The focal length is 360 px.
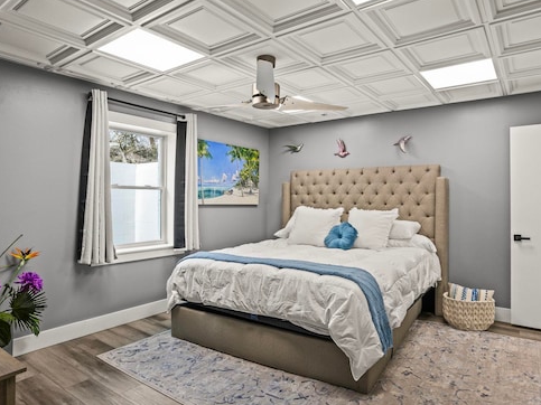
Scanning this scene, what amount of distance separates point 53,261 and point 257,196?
110 inches

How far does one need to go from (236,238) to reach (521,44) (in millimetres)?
3936

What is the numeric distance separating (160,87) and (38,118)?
1102 millimetres

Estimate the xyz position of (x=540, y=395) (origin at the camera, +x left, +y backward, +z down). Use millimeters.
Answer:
(-1774, -2271, 1269)

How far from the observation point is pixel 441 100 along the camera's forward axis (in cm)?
393

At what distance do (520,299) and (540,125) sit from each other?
1755 mm

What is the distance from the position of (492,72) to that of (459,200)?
1.49 m

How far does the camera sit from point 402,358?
9.49 feet

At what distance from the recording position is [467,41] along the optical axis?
2.51 meters

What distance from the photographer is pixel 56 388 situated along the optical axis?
2.61 meters

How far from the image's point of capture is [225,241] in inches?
200

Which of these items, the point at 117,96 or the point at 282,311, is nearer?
the point at 282,311

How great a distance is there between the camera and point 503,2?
2.03 m

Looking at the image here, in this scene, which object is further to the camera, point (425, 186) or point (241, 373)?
point (425, 186)

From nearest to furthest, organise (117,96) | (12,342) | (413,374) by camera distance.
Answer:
(413,374), (12,342), (117,96)

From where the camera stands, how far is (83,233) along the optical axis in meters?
3.53

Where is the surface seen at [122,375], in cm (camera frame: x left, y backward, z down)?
(108, -278, 127)

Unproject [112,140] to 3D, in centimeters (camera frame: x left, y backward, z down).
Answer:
(169, -406, -67)

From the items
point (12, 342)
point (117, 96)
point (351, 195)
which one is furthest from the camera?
point (351, 195)

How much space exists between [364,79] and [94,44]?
2.26m

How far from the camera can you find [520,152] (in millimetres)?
3527

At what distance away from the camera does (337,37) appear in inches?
99.4

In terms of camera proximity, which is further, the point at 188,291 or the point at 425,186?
the point at 425,186
